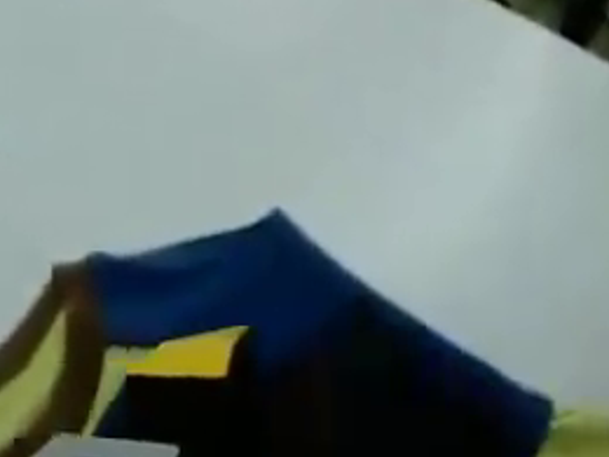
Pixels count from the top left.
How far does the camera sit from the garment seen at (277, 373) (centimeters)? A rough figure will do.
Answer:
19 centimeters
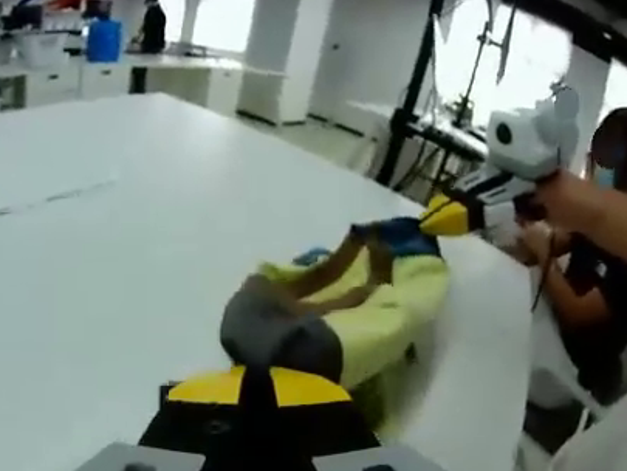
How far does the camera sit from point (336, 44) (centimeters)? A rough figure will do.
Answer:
417 centimeters
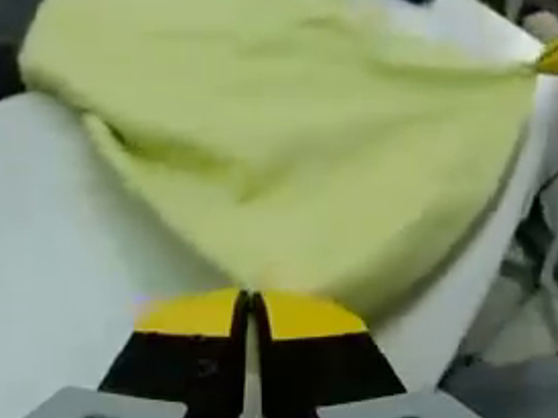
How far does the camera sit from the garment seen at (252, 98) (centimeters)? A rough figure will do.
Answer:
26 centimeters
